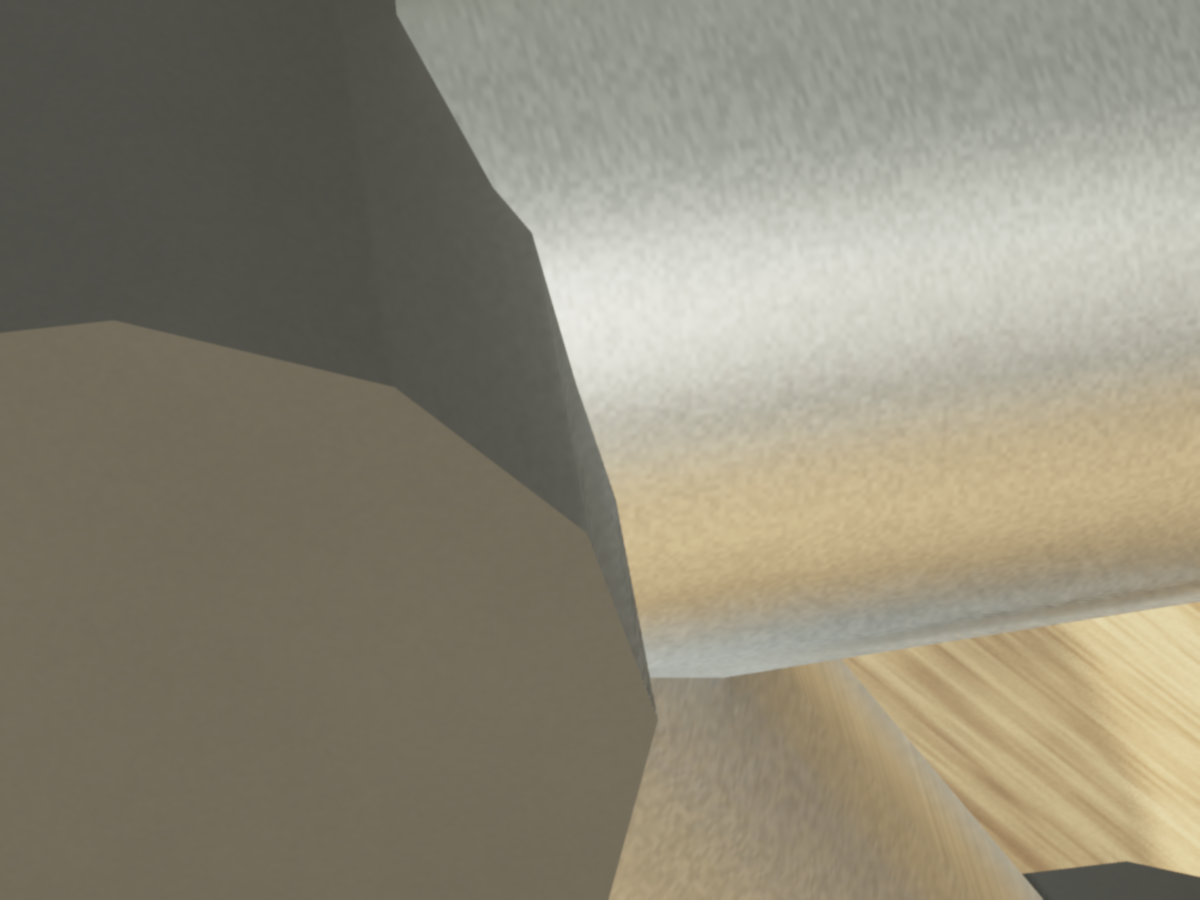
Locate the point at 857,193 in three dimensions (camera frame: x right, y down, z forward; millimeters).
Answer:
(22, -22, 416)

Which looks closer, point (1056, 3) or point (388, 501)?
point (388, 501)

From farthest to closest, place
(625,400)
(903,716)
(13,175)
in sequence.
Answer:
(903,716) > (625,400) > (13,175)

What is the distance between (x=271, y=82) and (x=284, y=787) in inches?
2.23

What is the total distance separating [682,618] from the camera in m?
0.428

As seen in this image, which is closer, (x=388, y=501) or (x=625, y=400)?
(x=388, y=501)

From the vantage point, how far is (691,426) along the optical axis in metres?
0.414

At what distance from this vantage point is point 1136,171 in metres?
0.424

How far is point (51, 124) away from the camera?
37.7cm

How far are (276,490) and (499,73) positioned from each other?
54mm

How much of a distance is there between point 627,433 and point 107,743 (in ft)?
0.175

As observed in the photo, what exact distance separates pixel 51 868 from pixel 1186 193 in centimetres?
11.4

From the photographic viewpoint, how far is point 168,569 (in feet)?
1.238

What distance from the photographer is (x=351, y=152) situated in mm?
388

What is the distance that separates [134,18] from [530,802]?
71 mm

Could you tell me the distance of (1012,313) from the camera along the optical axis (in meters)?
0.421

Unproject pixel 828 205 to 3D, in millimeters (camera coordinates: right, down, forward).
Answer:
(19, -21, 415)

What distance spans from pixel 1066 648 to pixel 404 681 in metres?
0.504

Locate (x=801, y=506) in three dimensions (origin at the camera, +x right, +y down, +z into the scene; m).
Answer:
(0.017, 0.005, 0.421)

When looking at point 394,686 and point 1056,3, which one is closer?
point 394,686

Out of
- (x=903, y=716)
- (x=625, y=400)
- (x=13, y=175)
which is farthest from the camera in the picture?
(x=903, y=716)

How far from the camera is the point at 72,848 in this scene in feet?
1.303

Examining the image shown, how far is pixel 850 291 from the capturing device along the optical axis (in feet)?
1.364
